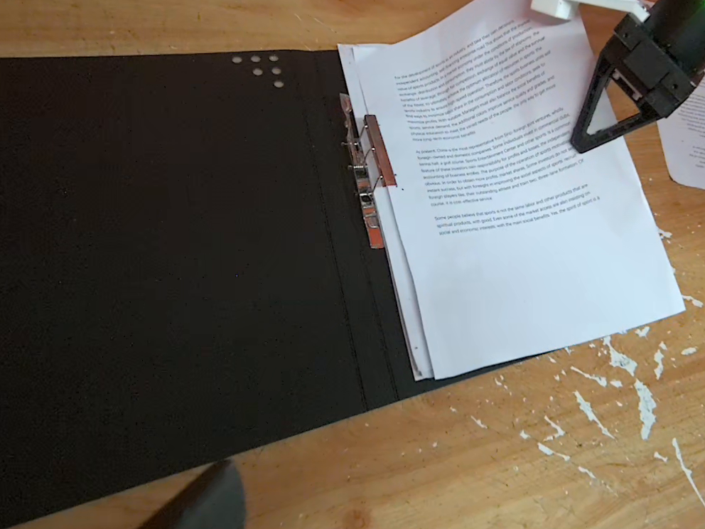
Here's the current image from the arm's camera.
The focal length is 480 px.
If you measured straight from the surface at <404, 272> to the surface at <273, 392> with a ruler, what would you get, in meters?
~0.113 meters
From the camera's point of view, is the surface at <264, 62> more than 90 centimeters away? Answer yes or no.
no
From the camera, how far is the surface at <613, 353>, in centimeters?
~33.6 centimeters
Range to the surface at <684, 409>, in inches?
~12.6 inches
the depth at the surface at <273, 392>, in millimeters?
~322 millimeters
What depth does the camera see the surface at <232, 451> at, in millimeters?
~309 millimeters
